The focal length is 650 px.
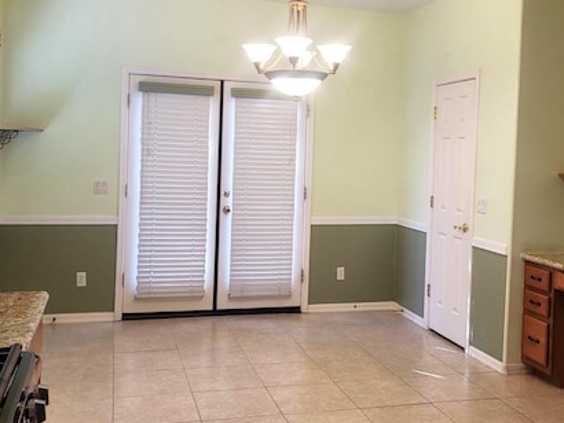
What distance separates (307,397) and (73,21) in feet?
11.4

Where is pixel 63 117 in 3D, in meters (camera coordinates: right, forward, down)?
(-1.76, 5.35, -0.77)

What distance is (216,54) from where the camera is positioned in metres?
5.55

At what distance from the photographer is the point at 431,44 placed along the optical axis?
213 inches

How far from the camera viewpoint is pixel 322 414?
12.3ft

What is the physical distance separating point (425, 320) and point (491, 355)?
1.02 m

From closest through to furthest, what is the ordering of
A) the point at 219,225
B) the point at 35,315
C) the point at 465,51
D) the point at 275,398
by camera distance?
the point at 35,315 → the point at 275,398 → the point at 465,51 → the point at 219,225

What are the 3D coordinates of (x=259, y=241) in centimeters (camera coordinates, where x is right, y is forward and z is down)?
(-20, 586, 26)

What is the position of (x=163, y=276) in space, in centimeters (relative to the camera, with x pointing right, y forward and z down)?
(-100, 565, 55)

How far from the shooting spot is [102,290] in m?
5.56

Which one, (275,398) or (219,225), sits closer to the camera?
(275,398)

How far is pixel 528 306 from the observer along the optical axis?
14.3ft

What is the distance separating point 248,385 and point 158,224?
6.34ft

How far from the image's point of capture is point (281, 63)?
18.6 ft

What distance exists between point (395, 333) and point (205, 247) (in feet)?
5.77

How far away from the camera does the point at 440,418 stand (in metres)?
3.70

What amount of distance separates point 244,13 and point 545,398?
12.4 feet

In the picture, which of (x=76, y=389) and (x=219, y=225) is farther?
(x=219, y=225)

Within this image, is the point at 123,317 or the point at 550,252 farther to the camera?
the point at 123,317

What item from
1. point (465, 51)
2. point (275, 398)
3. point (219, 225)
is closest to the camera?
point (275, 398)

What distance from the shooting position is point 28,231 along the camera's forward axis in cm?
536

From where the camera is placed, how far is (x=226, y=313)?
19.2ft

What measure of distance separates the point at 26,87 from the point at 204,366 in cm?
264
